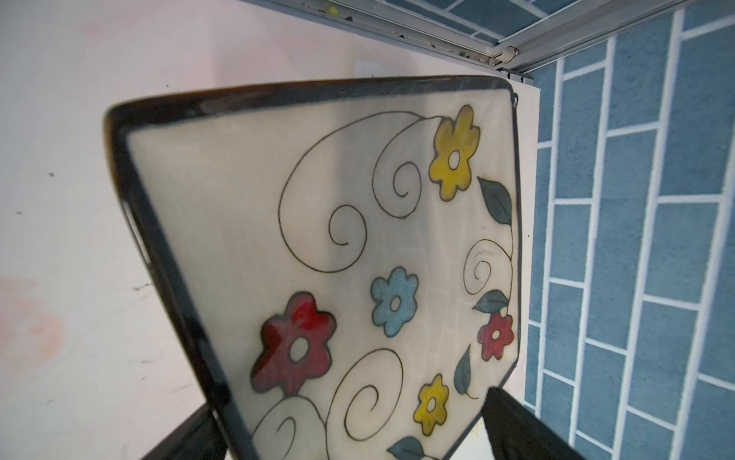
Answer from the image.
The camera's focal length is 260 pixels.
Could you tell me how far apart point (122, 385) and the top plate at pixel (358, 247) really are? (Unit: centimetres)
11.2 cm.
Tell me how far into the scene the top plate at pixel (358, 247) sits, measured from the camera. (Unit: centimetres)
12.1 cm.
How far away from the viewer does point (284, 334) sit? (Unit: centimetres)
10.0 cm.
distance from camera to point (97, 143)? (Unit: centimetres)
9.5 cm.
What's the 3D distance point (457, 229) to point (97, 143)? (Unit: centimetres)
17.5 cm.
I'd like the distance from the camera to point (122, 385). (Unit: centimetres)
10.6 cm.
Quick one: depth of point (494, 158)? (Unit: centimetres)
17.2 cm.
